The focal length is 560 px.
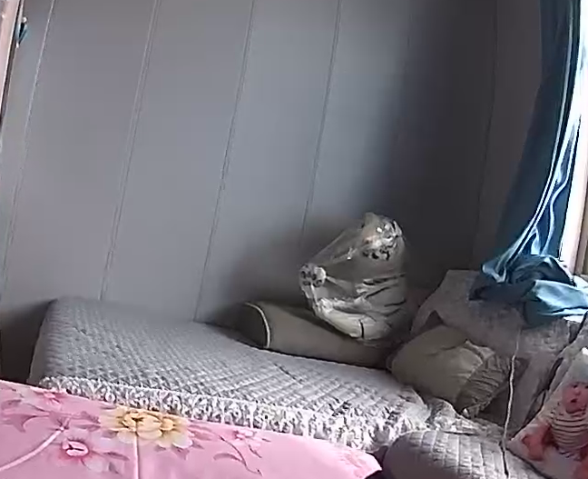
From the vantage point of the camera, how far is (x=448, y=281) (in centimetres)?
242.7

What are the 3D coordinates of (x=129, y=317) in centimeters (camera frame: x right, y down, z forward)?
(-59.9, 28.3, 196.2)

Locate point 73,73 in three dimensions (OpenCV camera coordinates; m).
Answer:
(-0.810, -0.665, 1.979)

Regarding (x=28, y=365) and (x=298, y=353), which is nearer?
(x=28, y=365)

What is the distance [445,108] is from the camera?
2.719 m

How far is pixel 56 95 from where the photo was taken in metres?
1.958

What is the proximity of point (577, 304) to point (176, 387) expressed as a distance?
60.09 inches

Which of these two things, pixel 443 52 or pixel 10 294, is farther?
pixel 443 52

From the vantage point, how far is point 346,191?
251.0 centimetres

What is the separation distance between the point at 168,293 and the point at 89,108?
0.804 m

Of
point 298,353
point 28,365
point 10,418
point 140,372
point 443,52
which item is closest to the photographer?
point 10,418

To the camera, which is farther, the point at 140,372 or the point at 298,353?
the point at 298,353

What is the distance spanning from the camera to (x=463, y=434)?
1543mm

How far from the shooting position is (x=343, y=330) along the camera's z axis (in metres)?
2.213

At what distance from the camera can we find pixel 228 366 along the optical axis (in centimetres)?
165.6

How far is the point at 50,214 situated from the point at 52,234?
0.078 meters

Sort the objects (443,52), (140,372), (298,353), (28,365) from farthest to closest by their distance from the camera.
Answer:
(443,52) > (298,353) > (28,365) > (140,372)

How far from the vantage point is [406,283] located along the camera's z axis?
7.978 feet

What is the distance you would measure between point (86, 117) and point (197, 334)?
0.935 metres

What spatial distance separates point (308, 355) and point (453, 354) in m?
0.558

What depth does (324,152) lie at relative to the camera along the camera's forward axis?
2.453 metres

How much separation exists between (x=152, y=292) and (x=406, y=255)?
1073mm

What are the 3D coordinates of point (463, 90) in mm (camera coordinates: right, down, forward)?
(912, -773, 2763)
